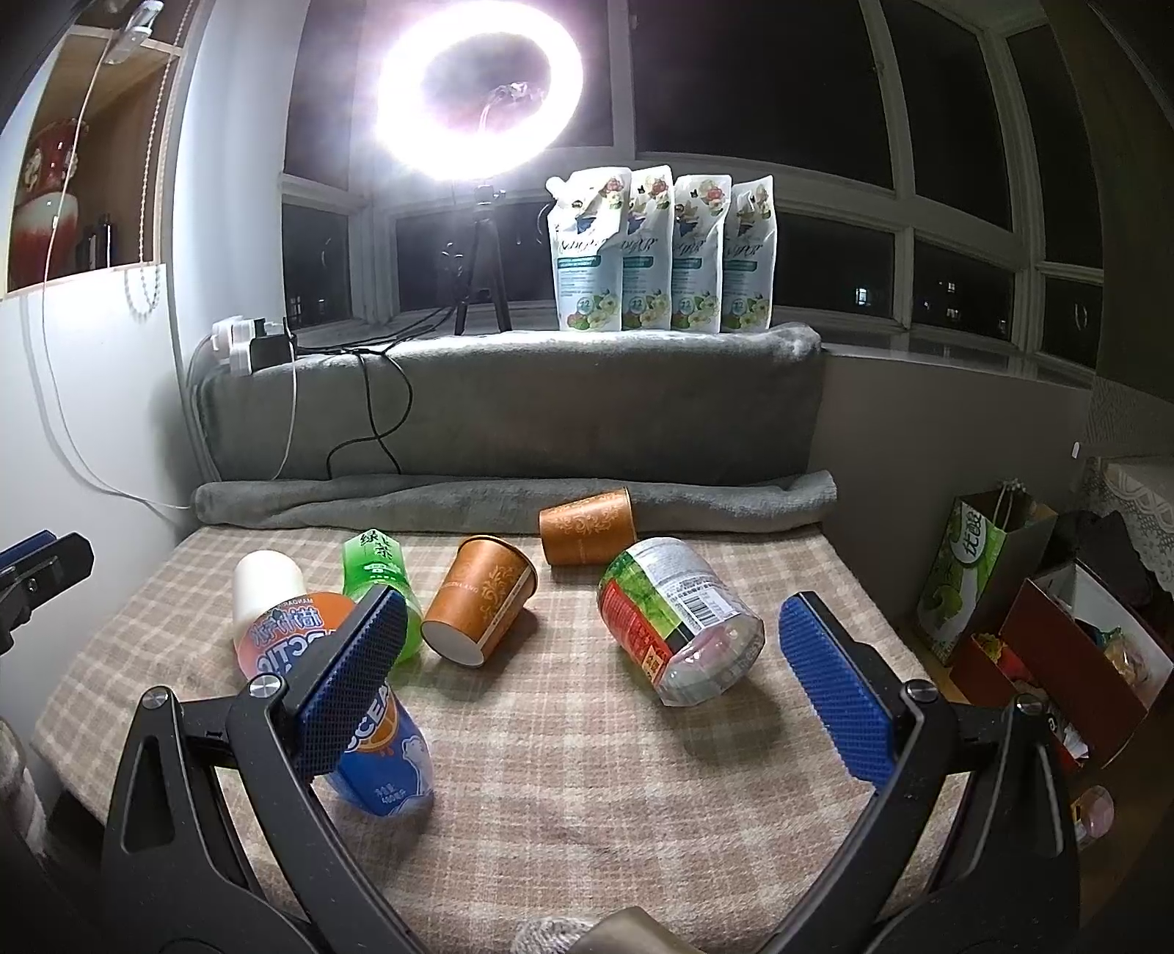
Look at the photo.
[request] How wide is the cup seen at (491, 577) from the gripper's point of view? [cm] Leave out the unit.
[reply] 6
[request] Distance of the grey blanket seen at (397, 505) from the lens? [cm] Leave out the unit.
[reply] 46
